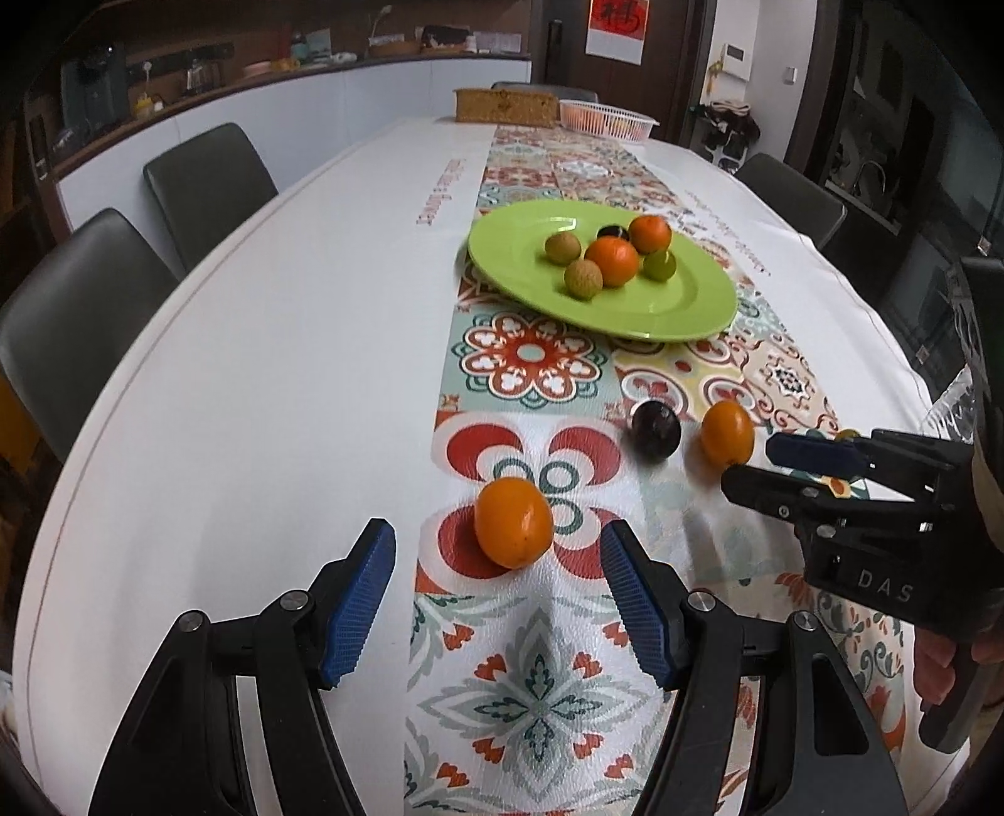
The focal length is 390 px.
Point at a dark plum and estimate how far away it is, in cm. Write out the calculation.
Location: (656, 430)
Edge pixels: (649, 400), (663, 458)
Span in pixels = √((663 - 649)² + (458 - 400)²) = 60 px
Real span ≈ 2.8 cm
Distance = focal length · real span / span in pixels = 390 · 2.8 / 60 = 18.2 cm
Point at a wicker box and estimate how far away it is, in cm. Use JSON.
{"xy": [505, 106], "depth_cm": 71.3}
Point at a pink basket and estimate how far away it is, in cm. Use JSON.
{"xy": [607, 119], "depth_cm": 69.7}
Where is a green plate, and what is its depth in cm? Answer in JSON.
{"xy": [659, 301], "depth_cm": 26.2}
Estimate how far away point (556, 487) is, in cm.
17.3
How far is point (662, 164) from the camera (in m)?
0.624
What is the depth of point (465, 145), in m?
0.565
